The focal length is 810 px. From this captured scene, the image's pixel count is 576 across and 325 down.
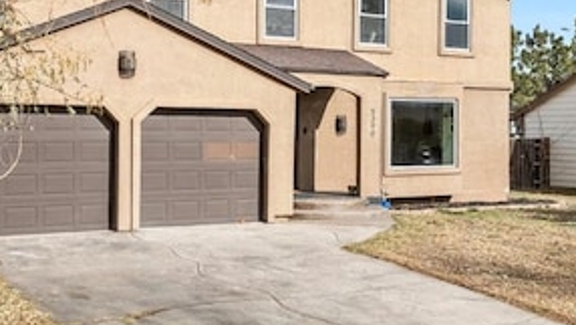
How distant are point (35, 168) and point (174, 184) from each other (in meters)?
2.29

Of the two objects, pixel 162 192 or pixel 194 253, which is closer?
pixel 194 253

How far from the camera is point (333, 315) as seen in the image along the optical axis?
8686 millimetres

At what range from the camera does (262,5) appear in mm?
17635

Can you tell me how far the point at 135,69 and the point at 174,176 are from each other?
6.57 feet

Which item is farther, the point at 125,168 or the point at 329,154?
the point at 329,154

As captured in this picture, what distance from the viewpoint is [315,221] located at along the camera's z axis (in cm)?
1569

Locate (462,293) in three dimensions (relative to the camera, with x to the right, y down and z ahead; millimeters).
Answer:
(2146, 1619, 9803)

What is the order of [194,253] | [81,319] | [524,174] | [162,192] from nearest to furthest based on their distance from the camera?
[81,319] → [194,253] → [162,192] → [524,174]

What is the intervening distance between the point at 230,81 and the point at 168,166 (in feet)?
6.15

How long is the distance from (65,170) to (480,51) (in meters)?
10.6

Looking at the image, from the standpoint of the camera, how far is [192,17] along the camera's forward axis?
16.8 m

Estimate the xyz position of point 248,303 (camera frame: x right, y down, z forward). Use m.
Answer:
(-0.41, 1.56, 9.16)

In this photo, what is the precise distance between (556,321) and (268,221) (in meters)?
7.53

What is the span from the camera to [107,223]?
14205mm

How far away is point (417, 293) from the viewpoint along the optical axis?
9.76 metres

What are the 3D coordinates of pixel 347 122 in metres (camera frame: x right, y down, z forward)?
(1.35, -0.91, 18.19)

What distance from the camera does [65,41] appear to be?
13.4 metres

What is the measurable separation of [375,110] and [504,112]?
4.22 m

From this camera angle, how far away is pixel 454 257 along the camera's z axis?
39.8 feet

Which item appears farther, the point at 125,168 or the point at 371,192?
the point at 371,192

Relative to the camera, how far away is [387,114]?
713 inches

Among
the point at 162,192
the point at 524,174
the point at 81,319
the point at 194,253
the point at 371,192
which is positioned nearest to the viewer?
the point at 81,319
